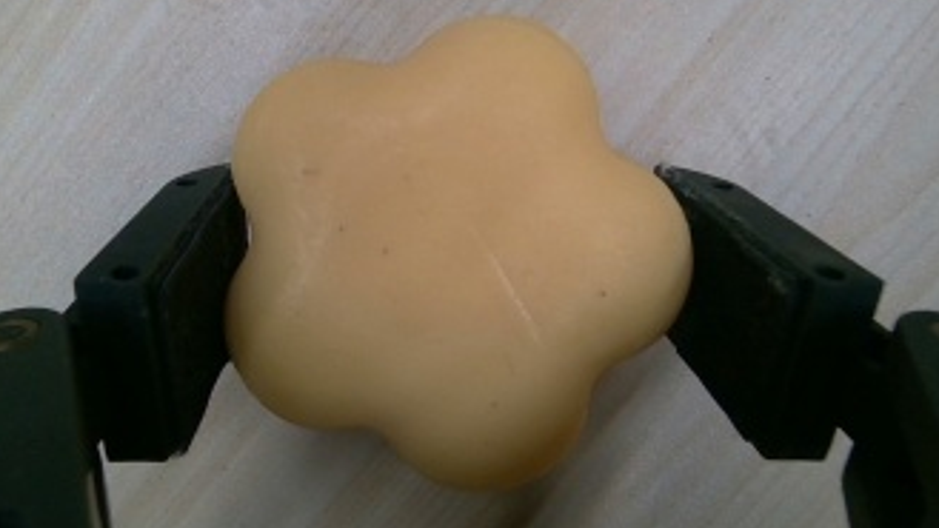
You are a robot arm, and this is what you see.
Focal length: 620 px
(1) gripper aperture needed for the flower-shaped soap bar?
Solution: Probably around 5.5 cm.
